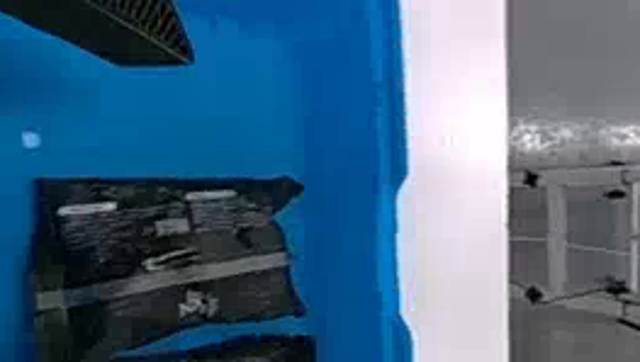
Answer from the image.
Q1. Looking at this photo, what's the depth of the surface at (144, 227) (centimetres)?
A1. 27 centimetres

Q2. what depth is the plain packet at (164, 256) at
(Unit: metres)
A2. 0.27 metres

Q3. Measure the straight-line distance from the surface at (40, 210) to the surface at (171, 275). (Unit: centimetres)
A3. 7 centimetres

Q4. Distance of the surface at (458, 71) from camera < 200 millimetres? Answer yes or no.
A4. no

